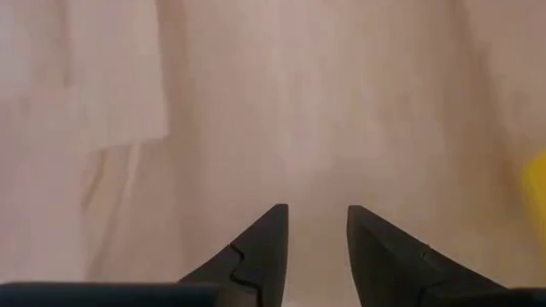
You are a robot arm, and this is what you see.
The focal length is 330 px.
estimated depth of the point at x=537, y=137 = 12.6 cm
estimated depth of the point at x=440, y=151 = 13.2 cm
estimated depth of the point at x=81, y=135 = 16.3 cm
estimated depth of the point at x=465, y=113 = 13.2 cm
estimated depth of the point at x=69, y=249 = 15.7 cm
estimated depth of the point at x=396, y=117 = 13.7 cm
